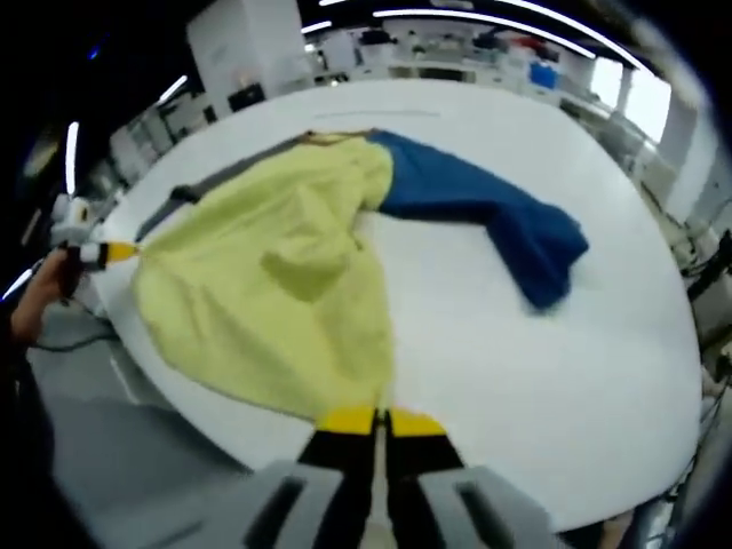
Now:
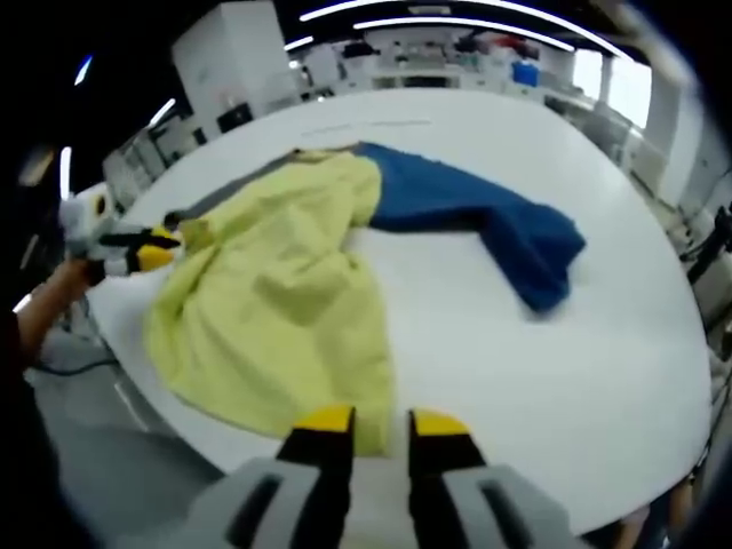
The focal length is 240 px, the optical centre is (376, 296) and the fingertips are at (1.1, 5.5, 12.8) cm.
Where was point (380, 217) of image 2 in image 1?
[389, 203]
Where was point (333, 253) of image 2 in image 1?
[340, 234]
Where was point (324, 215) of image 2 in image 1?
[333, 197]
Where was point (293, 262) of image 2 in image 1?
[300, 240]
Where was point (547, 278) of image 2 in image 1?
[549, 277]
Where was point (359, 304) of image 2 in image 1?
[364, 283]
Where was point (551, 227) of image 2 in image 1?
[557, 227]
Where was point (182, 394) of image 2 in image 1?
[181, 367]
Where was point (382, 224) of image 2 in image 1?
[391, 210]
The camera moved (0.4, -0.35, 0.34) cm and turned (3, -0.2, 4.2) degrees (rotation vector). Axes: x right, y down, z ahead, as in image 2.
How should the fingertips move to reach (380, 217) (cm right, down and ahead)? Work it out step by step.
In image 1: (389, 203)
Lens distortion: small
Without the rotation = (389, 203) rotated by (-3, 0.2, -4.2) degrees = (383, 216)
Shift in x = 383 - 380 = 3 px, too small to triangulate
Estimated depth ≈ 20.6 cm
Right of the camera ≈ 0.3 cm
Down from the camera ≈ -7.0 cm
Offset = (right, down, depth) - fingertips = (0.3, -7.0, 20.6) - (1.1, 5.5, 12.8) = (-0.8, -12.5, 7.8) cm
Between the fingers? no
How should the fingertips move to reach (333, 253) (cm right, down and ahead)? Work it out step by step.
In image 1: (340, 234)
Lens distortion: small
Without the rotation = (340, 234) rotated by (-3, 0.2, -4.2) degrees = (337, 250)
Shift in x = 337 - 333 = 4 px, too small to triangulate
Estimated depth ≈ 17.2 cm
Right of the camera = (x - centre x) × depth / focal length = (333 - 376) × 17.2 / 240 = -3.1 cm
Down from the camera = (y - centre y) × depth / focal length = (253 - 296) × 17.2 / 240 = -3.1 cm
Offset = (right, down, depth) - fingertips = (-3.1, -3.1, 17.2) - (1.1, 5.5, 12.8) = (-4.2, -8.6, 4.4) cm
Between the fingers? no
